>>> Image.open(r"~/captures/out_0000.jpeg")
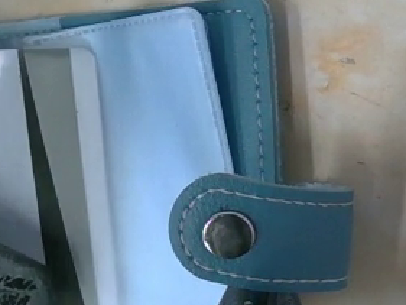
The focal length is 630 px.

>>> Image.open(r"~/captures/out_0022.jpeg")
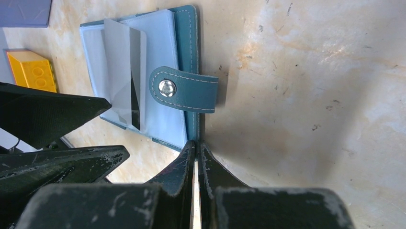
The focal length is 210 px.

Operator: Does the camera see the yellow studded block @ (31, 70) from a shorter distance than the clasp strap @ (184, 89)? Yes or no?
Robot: No
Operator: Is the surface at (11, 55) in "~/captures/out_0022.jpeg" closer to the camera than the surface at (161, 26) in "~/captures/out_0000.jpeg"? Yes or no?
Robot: No
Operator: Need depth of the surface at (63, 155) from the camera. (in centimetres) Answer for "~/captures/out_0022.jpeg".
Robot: 12.7 cm
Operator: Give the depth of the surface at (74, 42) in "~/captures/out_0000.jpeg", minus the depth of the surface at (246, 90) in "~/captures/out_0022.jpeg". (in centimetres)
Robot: 3.9 cm
